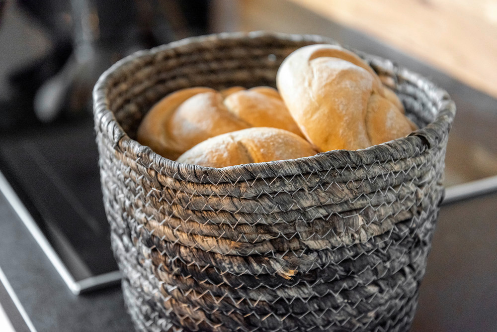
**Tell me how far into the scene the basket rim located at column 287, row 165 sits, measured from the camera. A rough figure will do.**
~0.35 meters

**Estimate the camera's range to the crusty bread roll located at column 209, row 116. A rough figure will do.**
~0.47 meters

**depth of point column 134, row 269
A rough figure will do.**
~0.42 meters

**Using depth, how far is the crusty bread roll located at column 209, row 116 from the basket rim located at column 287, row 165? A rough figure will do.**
~0.13 meters

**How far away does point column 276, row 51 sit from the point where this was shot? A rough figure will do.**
~0.55 meters

